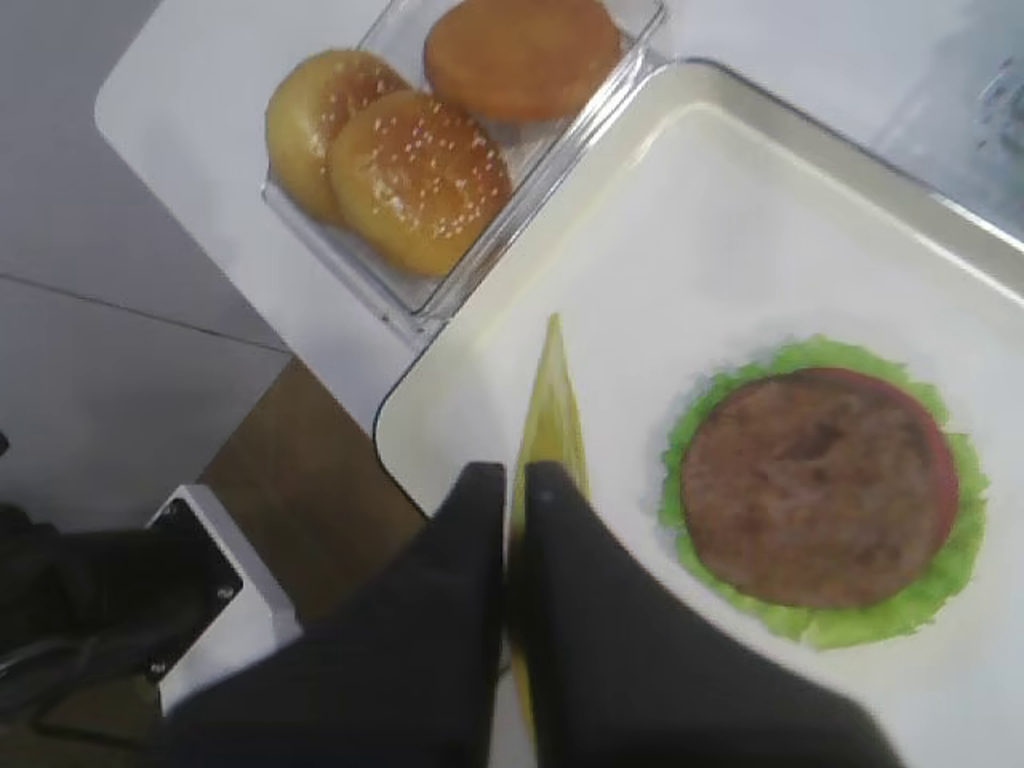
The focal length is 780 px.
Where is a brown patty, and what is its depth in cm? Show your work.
Location: (816, 492)
Edges: (818, 370), (818, 607)
Apparent span = 607 - 370 = 237 px
Actual span ~ 8.7 cm
Distance from the camera = focal length * actual span / apparent span = 780 * 8.7 / 237 = 28.6 cm
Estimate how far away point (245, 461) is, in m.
1.547
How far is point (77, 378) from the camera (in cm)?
116.8
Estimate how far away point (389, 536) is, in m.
1.394
